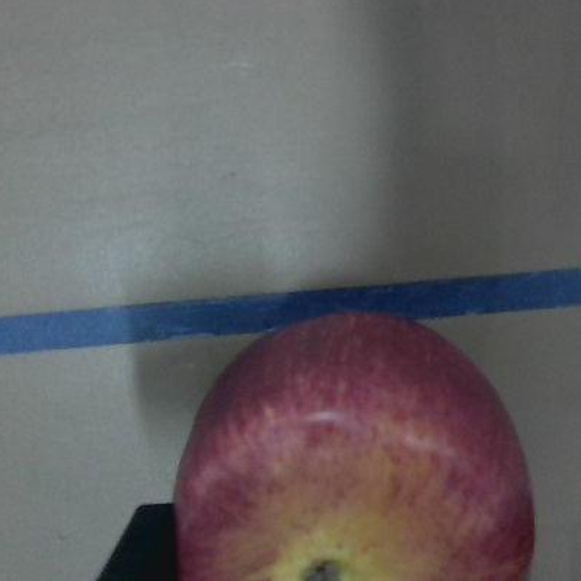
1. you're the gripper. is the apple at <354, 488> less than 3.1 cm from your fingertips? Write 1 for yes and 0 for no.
0
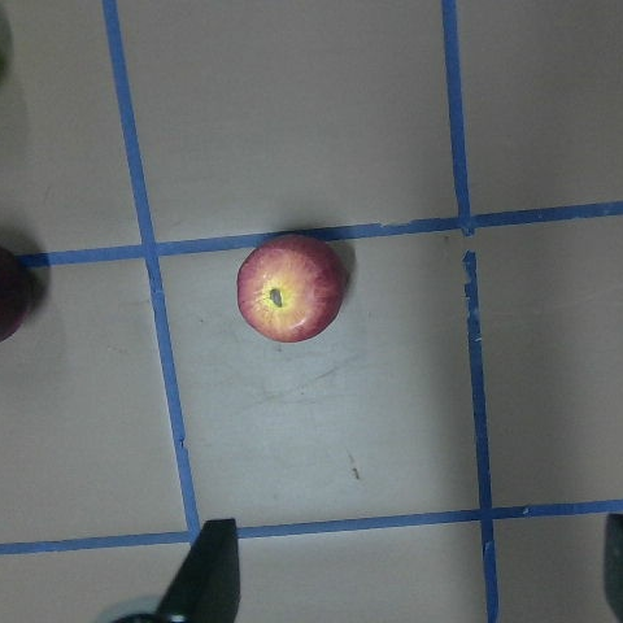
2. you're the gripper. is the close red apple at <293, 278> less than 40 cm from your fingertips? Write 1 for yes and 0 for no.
1
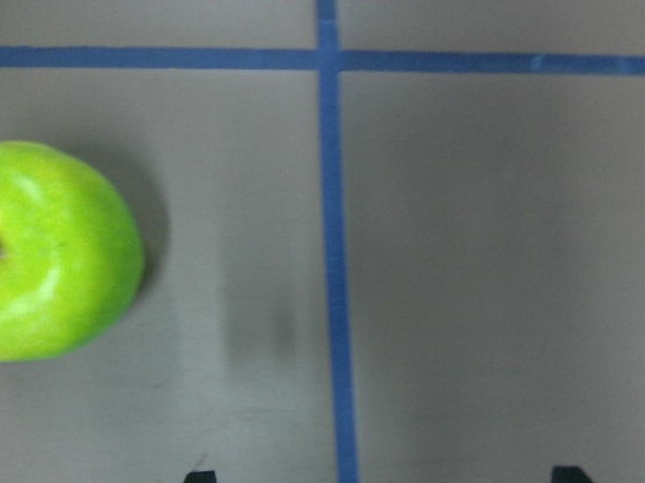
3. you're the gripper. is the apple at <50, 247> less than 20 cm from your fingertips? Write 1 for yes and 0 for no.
1
